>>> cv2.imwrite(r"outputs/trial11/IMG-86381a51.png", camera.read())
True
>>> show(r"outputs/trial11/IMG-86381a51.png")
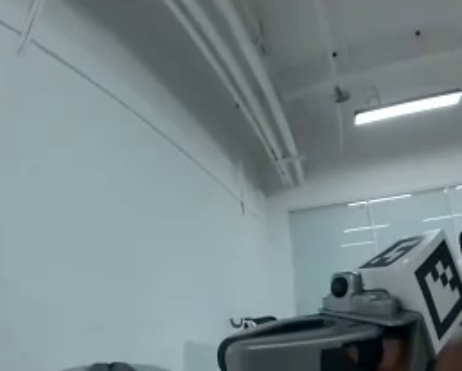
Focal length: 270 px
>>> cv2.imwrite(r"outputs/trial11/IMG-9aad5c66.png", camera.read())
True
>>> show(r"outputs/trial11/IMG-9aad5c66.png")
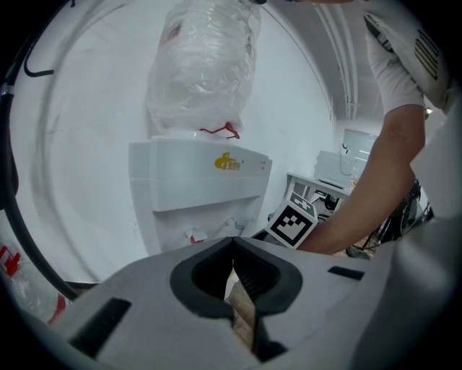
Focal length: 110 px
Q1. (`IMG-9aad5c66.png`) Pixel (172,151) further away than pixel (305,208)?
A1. No.

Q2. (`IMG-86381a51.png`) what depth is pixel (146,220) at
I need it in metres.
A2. 1.32 m.

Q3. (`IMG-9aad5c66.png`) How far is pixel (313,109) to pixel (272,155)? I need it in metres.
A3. 1.03 m.

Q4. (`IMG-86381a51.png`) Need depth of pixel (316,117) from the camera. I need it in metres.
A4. 4.05 m.

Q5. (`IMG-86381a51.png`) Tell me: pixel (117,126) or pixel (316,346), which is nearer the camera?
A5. Pixel (316,346).

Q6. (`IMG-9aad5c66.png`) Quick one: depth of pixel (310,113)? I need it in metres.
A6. 0.99 m.

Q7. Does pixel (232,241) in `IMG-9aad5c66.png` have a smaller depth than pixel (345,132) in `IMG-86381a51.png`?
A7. Yes.

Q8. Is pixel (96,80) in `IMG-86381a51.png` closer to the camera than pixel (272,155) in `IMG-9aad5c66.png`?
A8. No.

